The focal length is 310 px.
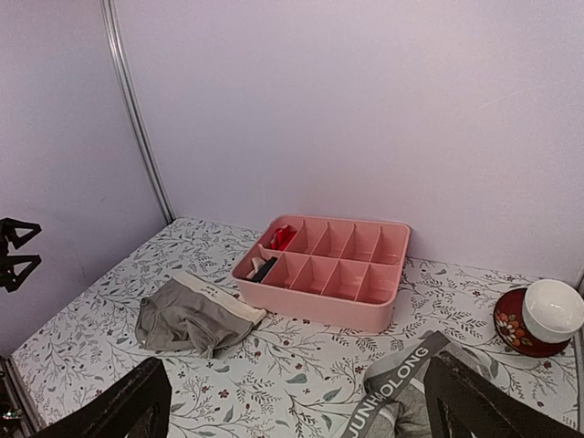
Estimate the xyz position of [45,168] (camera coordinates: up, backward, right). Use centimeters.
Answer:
(12.9, -63.8, -66.1)

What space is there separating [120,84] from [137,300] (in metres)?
0.638

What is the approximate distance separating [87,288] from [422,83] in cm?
101.0

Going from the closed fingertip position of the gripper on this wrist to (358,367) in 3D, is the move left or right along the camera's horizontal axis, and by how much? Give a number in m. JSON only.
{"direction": "right", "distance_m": 0.100}

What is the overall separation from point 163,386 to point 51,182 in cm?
84.6

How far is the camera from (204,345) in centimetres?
50.4

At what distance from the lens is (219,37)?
23.58 inches

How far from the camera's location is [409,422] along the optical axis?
325 mm

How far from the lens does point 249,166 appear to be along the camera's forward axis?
29.45 inches

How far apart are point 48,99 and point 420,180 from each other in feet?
3.034

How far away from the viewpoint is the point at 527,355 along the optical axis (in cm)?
36.2

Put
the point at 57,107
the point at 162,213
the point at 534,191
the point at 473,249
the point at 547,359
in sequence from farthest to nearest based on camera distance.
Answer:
the point at 162,213 → the point at 57,107 → the point at 473,249 → the point at 534,191 → the point at 547,359

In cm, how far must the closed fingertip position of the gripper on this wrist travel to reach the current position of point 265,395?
40.1

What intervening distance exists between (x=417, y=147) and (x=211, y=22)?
0.516m

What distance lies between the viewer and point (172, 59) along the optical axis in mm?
689

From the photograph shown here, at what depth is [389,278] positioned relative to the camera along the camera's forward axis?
1.780 ft

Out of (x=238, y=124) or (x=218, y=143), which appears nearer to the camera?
(x=238, y=124)

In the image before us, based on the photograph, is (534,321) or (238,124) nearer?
(534,321)

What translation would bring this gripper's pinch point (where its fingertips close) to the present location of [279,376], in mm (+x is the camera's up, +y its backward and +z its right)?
(-202, -358, -23)

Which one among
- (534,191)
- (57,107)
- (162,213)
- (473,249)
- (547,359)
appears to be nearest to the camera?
(547,359)

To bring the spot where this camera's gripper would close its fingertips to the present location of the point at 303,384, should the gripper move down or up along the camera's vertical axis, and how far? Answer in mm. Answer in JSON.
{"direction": "down", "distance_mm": 207}

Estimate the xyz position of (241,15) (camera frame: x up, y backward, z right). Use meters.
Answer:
(0.418, -0.548, -0.108)

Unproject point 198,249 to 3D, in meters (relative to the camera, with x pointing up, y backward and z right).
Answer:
(-0.090, -0.818, -0.259)

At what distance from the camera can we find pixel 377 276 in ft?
1.807

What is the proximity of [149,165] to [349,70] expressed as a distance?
2.342ft

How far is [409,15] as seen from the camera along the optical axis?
1.350 ft

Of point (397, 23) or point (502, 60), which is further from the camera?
point (397, 23)
